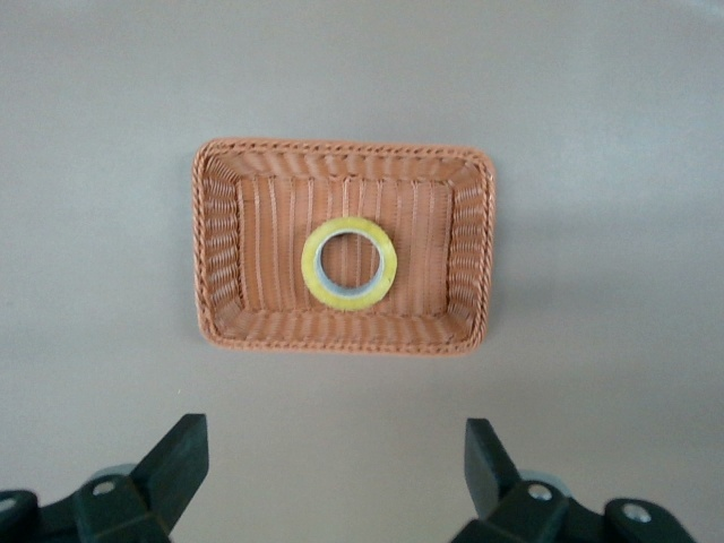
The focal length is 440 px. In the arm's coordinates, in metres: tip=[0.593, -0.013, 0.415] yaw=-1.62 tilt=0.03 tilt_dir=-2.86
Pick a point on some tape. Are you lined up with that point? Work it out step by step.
Tape: at (345, 299)
Going straight down, the gripper lands at: (354, 286)
Error right in the picture ≈ -0.011 m
Error up in the picture ≈ -0.012 m
Picture right, in the arm's axes = (cos(yaw), sin(yaw)) = (cos(-1.62), sin(-1.62)) = (-0.049, -0.999)
Picture up, in the arm's axes = (-sin(yaw), cos(yaw)) = (0.999, -0.049)
Move = error right × picture right + error up × picture up = -0.011 × (-0.049, -0.999) + (-0.012) × (0.999, -0.049) = (-0.011, 0.012) m
Target = tip + move = (0.593, -0.013) + (-0.011, 0.012) = (0.582, -0.001) m
Length of the move = √((-0.011)² + 0.012²) = 0.016 m
Lined up (within 0.02 m)? 0.016 < 0.02, so yes
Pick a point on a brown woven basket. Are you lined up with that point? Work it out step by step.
Brown woven basket: at (265, 192)
Going straight down, the gripper lands at: (354, 286)
Error right in the picture ≈ -0.111 m
Error up in the picture ≈ 0.123 m
Picture right, in the arm's axes = (cos(yaw), sin(yaw)) = (cos(-1.62), sin(-1.62)) = (-0.049, -0.999)
Picture up, in the arm's axes = (-sin(yaw), cos(yaw)) = (0.999, -0.049)
Move = error right × picture right + error up × picture up = -0.111 × (-0.049, -0.999) + 0.123 × (0.999, -0.049) = (0.128, 0.105) m
Target = tip + move = (0.593, -0.013) + (0.128, 0.105) = (0.721, 0.092) m
Length of the move = √(0.128² + 0.105²) = 0.166 m
Lined up (within 0.02 m)? 0.166 ≥ 0.02, so no
